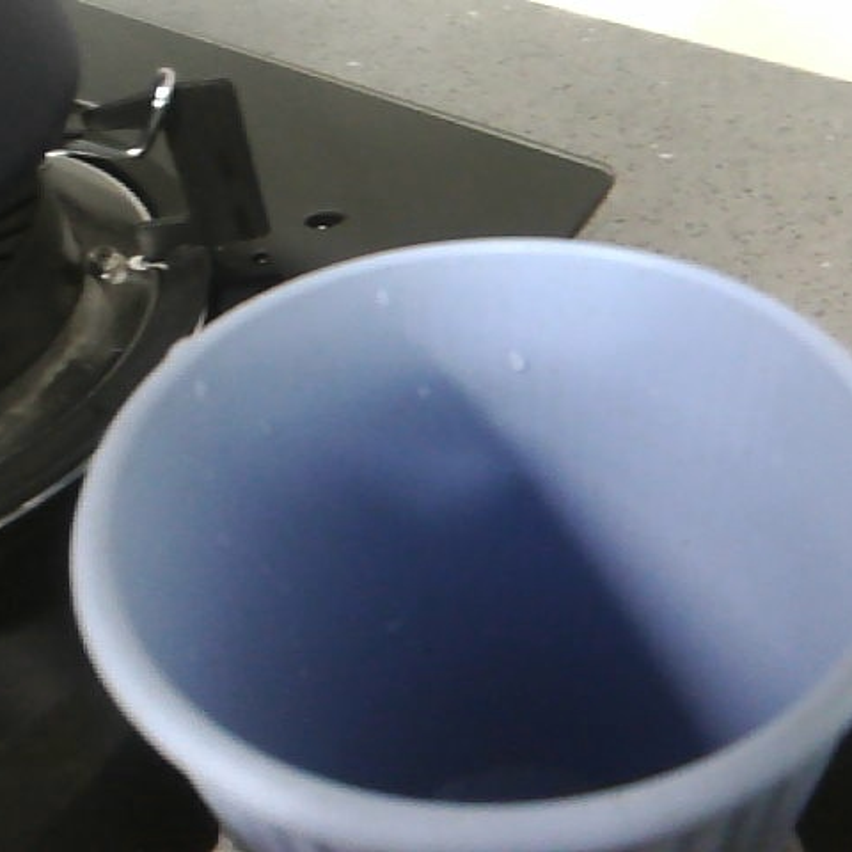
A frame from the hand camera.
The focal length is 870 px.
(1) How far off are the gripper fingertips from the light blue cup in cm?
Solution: Approx. 2.1 centimeters
